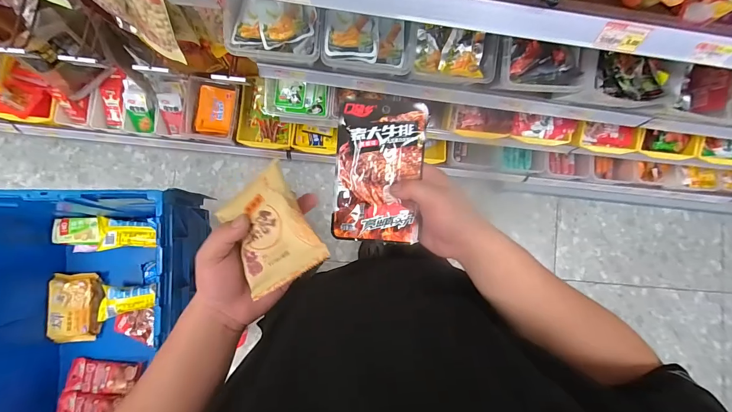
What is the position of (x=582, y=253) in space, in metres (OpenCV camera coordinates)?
(0.928, 0.204, 1.442)

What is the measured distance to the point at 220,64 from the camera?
106.4cm

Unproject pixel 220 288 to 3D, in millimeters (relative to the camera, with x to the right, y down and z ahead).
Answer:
(-140, 79, 324)

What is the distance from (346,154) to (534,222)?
1.273 metres

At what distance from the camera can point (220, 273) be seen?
1.054 ft

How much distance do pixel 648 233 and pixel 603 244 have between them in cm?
22.6

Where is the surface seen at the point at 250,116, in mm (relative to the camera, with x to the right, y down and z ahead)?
(-409, -315, 1194)

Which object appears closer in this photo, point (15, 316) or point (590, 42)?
point (590, 42)

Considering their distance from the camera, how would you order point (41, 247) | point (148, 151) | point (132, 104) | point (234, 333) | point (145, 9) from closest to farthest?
1. point (234, 333)
2. point (145, 9)
3. point (41, 247)
4. point (132, 104)
5. point (148, 151)

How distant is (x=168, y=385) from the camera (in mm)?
305

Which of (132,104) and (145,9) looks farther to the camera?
(132,104)

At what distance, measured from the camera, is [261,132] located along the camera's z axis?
1.190 m

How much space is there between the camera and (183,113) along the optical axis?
3.593 ft

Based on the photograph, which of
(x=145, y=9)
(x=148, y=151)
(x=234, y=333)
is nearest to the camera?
(x=234, y=333)

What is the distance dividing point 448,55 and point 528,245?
3.416 ft

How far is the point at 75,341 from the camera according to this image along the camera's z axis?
785 mm

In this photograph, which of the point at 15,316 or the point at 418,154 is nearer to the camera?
the point at 418,154

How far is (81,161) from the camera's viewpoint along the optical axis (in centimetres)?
130.8

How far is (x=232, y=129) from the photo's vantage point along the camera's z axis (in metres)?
1.107

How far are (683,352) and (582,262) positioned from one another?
593 mm

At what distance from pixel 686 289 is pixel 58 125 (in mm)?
2520

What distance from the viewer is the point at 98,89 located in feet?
3.585

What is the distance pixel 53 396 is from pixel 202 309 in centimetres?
78.0
